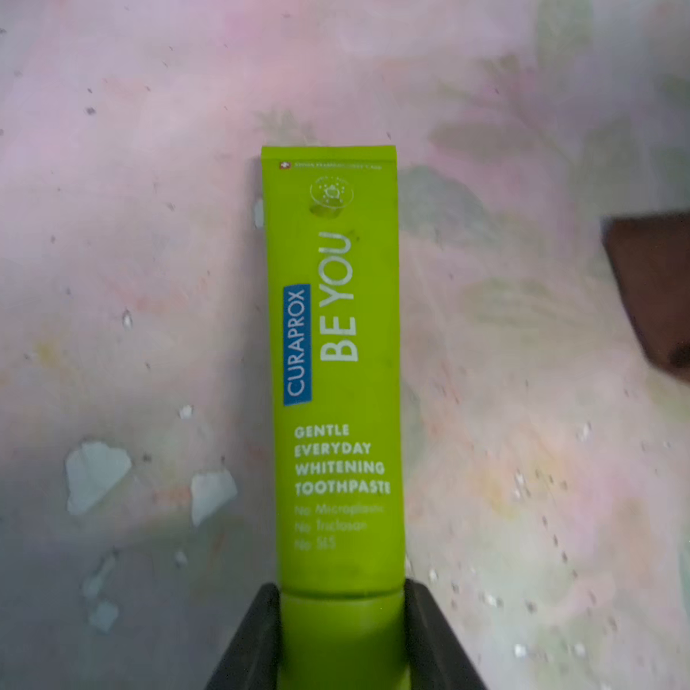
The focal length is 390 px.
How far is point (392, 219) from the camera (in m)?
0.110
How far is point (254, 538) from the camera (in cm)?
11.6
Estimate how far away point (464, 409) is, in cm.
13.2
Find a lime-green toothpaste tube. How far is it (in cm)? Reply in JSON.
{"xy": [329, 190], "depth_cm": 10.9}
